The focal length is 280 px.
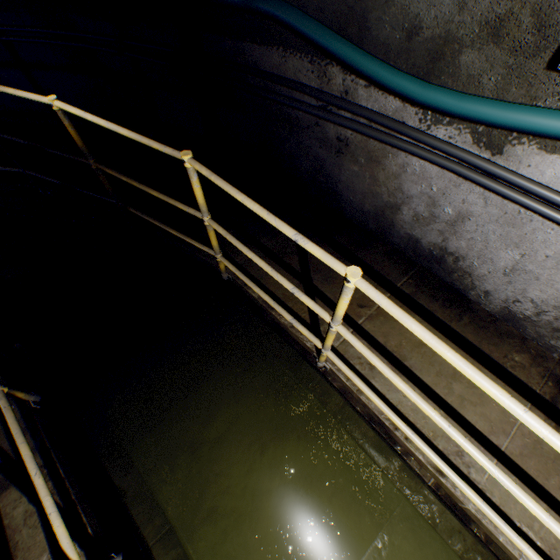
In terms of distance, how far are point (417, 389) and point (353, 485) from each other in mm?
1240

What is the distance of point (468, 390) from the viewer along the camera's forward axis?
2115 mm

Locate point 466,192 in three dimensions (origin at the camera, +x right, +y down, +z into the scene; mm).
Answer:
(1345, -633, 2016)

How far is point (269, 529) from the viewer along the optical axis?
8.04 feet

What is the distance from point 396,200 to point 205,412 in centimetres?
283

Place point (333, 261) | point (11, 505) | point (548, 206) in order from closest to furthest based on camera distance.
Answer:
1. point (333, 261)
2. point (548, 206)
3. point (11, 505)

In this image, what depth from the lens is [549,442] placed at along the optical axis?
0.88 meters

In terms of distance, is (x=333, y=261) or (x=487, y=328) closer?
(x=333, y=261)

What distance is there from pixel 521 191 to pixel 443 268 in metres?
0.93

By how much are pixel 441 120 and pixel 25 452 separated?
3.35m

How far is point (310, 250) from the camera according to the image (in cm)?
131

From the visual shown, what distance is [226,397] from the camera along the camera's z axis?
120 inches

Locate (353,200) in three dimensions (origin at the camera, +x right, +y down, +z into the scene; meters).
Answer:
(0.75, -0.81, 2.87)

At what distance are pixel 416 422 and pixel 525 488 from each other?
704 millimetres

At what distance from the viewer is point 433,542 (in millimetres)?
2393

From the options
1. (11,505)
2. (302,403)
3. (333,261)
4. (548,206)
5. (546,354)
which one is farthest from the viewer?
(302,403)

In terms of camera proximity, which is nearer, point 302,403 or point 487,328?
point 487,328

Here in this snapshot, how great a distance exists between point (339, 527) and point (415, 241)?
104 inches

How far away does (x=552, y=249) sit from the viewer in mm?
1820

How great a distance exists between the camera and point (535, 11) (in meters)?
1.28

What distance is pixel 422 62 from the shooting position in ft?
5.62

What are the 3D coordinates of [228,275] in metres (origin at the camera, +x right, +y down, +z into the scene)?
(-0.50, -0.05, 2.73)

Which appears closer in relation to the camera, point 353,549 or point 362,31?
point 362,31
